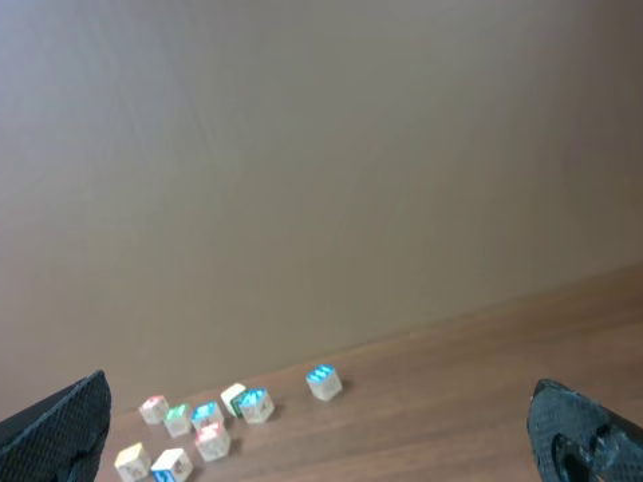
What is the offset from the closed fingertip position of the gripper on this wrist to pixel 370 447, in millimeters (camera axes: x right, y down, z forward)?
(50, 173, 341)

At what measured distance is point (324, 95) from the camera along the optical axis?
567mm

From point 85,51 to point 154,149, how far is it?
158mm

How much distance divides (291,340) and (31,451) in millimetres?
619

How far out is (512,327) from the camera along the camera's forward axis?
54.5 cm

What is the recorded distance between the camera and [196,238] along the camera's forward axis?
64.8cm

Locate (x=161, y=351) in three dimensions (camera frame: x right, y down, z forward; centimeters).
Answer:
(-26.3, 18.1, 71.1)

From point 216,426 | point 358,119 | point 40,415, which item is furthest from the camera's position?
point 358,119

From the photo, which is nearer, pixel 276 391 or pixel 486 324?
pixel 486 324

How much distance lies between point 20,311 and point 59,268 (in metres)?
0.118

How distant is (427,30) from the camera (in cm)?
53.0

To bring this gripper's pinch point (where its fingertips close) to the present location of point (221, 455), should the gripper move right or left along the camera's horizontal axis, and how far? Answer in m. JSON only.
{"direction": "left", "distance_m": 0.118}

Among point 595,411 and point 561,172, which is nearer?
point 595,411

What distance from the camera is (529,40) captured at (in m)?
0.520

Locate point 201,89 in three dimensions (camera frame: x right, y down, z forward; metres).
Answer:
(-0.162, -0.205, 0.583)

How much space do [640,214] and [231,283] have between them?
22.47 inches

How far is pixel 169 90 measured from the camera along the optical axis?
0.589 metres

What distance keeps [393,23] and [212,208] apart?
34.6cm

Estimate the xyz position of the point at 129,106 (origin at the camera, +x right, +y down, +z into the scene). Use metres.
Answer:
(-0.268, -0.188, 0.602)

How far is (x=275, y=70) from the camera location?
0.565 m

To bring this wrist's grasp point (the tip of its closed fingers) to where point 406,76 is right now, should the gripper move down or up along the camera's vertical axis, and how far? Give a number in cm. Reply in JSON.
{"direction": "up", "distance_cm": 24.3}

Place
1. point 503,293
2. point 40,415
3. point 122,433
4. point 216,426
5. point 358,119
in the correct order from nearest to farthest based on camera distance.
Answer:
point 40,415 → point 216,426 → point 358,119 → point 503,293 → point 122,433

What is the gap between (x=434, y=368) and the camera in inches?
20.59

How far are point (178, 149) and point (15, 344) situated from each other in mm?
469

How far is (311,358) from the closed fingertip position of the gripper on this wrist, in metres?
0.597

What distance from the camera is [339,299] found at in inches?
25.48

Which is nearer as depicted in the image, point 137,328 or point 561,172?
point 561,172
